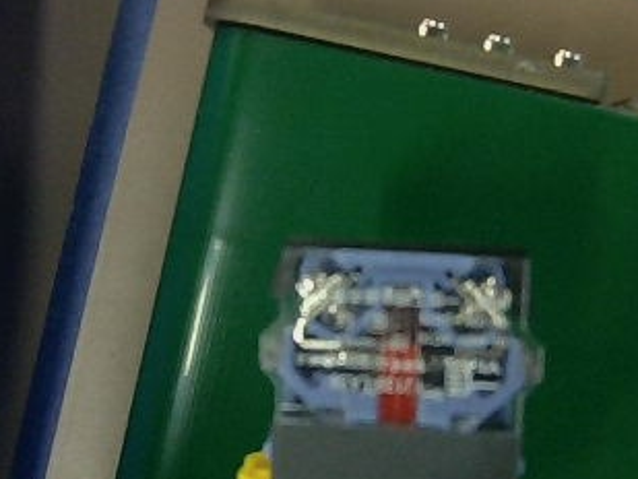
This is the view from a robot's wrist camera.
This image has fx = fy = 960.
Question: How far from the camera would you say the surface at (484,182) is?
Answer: 19.3 centimeters

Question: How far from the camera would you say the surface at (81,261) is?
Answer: 26.2 centimeters

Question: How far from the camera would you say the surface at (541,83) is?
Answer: 19.2 centimeters

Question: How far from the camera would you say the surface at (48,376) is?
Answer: 26.3 centimeters

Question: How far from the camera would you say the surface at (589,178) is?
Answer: 19.3 centimeters

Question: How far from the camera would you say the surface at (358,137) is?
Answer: 19.3 centimeters

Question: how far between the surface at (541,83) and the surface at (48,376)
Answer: 15.5 centimeters

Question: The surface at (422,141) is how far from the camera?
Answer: 19.3 centimeters

